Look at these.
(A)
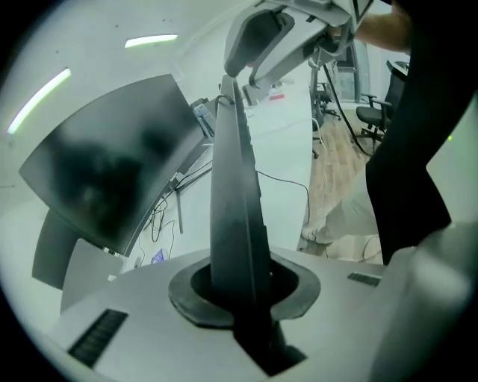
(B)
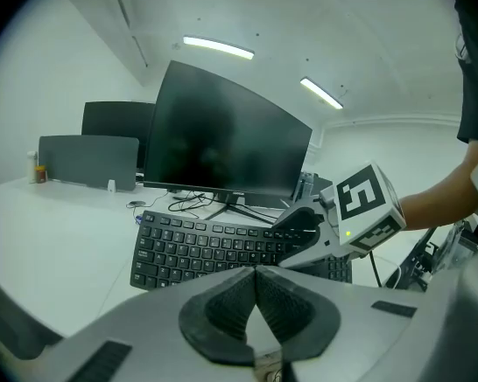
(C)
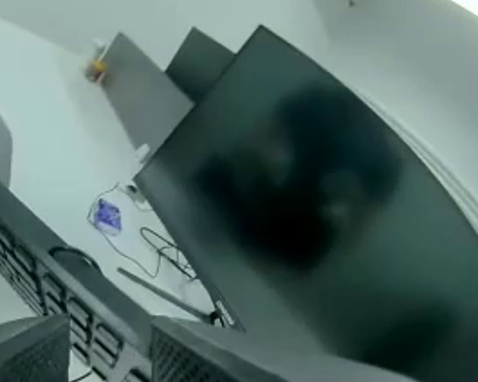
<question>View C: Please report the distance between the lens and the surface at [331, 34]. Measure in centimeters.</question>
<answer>Approximately 364.6 centimetres</answer>
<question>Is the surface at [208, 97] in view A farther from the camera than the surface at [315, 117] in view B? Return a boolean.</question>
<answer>False</answer>
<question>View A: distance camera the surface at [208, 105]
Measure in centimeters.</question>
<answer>Approximately 61.7 centimetres</answer>
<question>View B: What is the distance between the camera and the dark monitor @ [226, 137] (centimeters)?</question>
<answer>Approximately 40.3 centimetres</answer>
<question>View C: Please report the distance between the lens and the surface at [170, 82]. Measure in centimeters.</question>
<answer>Approximately 87.5 centimetres</answer>
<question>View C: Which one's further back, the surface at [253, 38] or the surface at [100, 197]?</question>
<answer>The surface at [100, 197]</answer>
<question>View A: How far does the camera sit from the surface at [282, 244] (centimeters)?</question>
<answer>Approximately 21.1 centimetres</answer>
